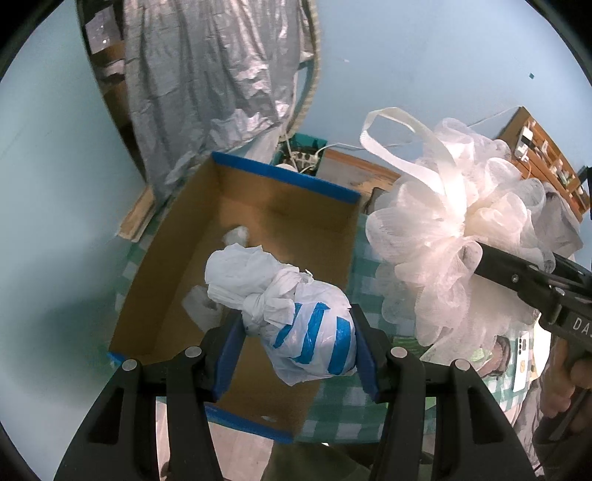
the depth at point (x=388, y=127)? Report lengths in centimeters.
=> Maybe 107.4cm.
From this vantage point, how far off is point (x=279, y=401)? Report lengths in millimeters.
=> 265mm, roughly.
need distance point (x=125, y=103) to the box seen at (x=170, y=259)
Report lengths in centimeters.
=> My estimate is 25.3cm.
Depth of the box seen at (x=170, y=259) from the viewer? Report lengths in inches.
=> About 11.1in.
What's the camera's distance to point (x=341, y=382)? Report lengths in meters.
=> Roughly 0.286m from the viewpoint.
